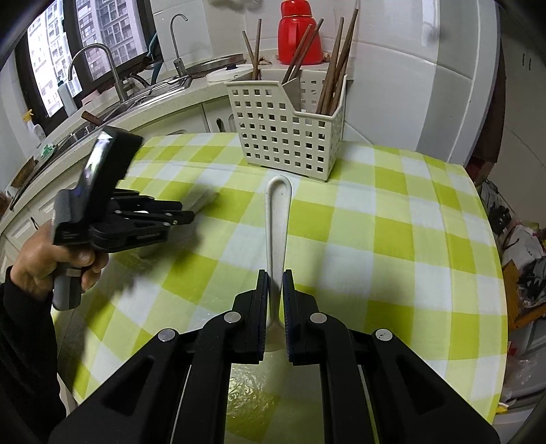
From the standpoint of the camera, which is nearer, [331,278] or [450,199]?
[331,278]

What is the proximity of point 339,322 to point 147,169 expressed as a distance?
46.8cm

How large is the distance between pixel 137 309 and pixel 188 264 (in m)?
0.09

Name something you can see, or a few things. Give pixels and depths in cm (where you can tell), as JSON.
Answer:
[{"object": "table", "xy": [392, 239], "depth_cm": 23.1}, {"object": "white spoon", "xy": [278, 218], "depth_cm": 11.0}, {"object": "red jug", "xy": [299, 34]}, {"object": "basket", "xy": [283, 136], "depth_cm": 26.6}]

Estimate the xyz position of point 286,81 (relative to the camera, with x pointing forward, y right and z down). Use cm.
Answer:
(24.7, 1.7, -20.5)

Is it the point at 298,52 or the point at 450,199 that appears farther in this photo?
the point at 450,199

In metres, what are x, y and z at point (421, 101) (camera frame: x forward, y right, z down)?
(0.308, 0.316, -0.267)

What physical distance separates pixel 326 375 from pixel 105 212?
0.677 feet

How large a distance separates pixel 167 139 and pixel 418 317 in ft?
2.02

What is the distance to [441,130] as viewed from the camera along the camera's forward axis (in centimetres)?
35.9

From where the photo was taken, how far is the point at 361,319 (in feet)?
0.59

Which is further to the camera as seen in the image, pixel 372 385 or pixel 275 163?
pixel 275 163

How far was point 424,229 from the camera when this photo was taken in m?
0.23

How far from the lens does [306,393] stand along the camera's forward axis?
143 mm

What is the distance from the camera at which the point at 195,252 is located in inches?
9.71

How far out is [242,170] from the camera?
1.110 feet

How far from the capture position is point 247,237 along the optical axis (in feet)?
0.83

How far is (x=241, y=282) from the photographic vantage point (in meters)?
0.22
